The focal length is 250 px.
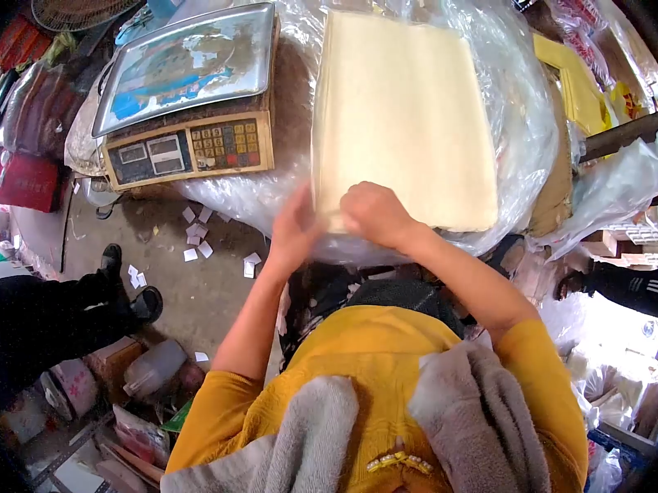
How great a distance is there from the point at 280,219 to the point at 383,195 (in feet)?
0.49

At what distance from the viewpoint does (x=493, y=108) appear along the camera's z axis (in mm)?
398

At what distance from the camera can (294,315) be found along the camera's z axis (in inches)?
17.91

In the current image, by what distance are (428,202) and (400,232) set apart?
12.9 cm

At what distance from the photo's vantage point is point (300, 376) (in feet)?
0.82

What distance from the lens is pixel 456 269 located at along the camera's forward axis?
30.1cm

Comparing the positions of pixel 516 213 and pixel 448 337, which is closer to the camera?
pixel 448 337

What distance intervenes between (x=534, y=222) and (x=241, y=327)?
1.989 feet

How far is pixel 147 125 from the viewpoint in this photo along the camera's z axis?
28.8 cm

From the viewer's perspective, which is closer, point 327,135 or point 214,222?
point 327,135

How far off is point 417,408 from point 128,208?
43.76 inches

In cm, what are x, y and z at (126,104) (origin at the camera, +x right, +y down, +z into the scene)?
(-33.8, -23.4, 26.8)

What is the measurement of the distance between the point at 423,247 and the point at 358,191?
120 mm

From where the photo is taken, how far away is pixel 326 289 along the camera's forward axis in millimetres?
465

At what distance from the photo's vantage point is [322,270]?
0.47 m

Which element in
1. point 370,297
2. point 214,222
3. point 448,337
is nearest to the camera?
point 448,337

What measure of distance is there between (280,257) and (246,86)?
25.0 centimetres

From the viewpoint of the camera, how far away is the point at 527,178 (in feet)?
1.25

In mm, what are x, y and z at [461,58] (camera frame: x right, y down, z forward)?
(300, -424, 393)

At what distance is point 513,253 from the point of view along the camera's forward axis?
0.45m

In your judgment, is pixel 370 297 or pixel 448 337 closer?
pixel 448 337

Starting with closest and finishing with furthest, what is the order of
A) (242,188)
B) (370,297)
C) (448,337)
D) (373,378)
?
(373,378) < (448,337) < (242,188) < (370,297)

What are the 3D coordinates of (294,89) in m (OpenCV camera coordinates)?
(-0.064, -0.287, 0.398)
